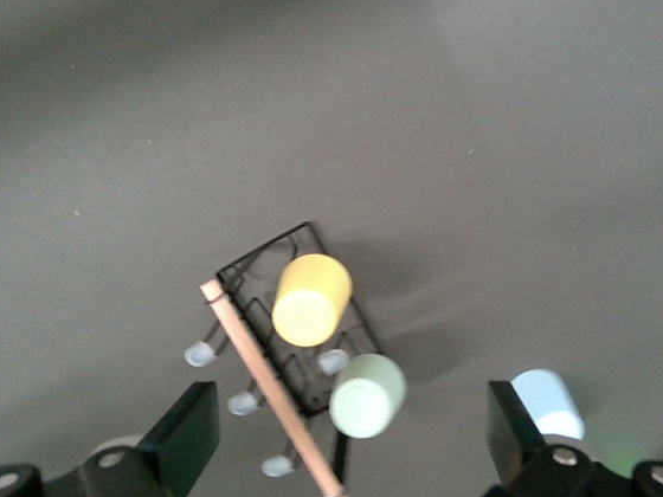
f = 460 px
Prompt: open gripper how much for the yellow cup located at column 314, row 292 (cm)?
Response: 6.6

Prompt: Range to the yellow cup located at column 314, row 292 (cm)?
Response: 41.4

